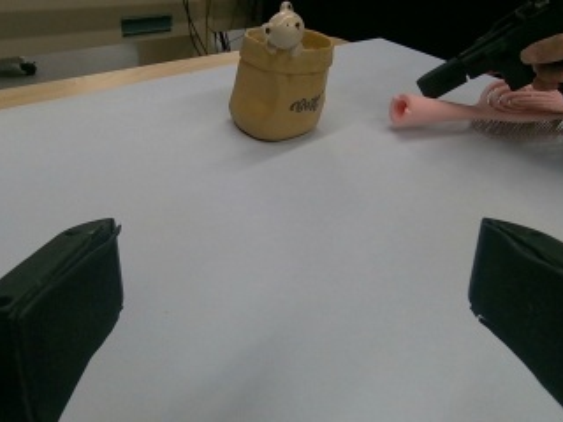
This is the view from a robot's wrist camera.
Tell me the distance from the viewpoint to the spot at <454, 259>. Approx. 24.8 cm
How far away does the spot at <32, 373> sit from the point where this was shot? Approx. 5.8 cm
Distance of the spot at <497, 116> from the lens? Approx. 40.6 cm
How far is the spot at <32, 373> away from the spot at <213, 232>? Approx. 17.6 cm
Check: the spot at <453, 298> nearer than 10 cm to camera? No
